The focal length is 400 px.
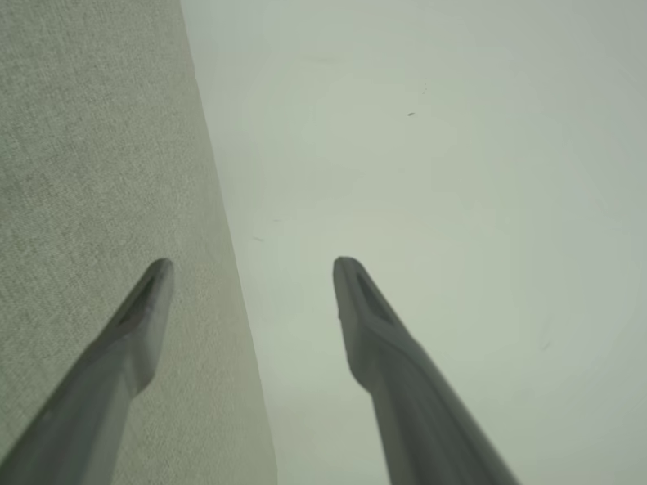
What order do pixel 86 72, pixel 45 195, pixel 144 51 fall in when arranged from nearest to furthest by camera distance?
pixel 45 195 < pixel 86 72 < pixel 144 51

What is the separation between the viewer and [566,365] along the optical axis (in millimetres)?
821

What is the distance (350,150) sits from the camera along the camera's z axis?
0.614 m

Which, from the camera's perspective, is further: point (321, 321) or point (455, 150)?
point (321, 321)

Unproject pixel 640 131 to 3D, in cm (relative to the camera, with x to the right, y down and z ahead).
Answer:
(43.8, -15.4, 62.9)

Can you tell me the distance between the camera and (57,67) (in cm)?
16.2

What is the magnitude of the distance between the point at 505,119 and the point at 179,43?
465 mm

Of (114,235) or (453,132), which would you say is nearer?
(114,235)

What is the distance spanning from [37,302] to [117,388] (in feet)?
0.325

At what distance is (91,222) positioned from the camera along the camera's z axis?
0.175 meters

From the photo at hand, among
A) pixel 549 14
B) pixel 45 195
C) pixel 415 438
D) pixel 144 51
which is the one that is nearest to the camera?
pixel 415 438

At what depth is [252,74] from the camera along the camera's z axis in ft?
1.818

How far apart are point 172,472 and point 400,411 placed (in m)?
0.220

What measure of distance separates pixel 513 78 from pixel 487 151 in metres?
0.100

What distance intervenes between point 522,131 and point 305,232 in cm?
34.1

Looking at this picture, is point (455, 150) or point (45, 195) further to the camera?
point (455, 150)

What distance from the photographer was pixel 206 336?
1.010 feet

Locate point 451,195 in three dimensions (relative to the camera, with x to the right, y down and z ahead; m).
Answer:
(0.194, -0.070, 0.660)

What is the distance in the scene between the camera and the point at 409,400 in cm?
7.0

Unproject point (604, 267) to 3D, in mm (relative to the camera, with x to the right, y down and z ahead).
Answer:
(457, 43, 728)

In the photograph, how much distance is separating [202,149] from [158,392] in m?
0.233

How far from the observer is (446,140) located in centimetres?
61.9

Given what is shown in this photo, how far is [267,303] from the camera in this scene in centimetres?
73.0
